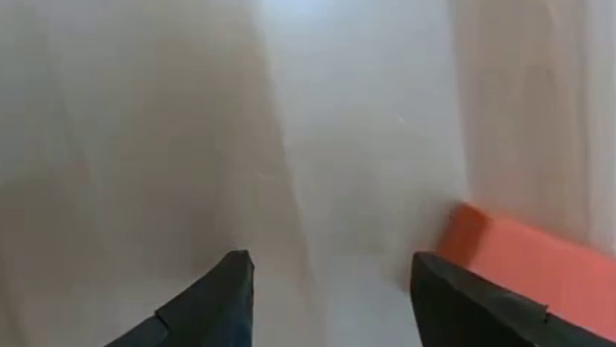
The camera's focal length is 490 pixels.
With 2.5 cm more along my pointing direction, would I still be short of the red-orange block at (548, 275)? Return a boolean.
false

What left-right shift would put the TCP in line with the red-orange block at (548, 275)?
5.5 cm right, roughly.

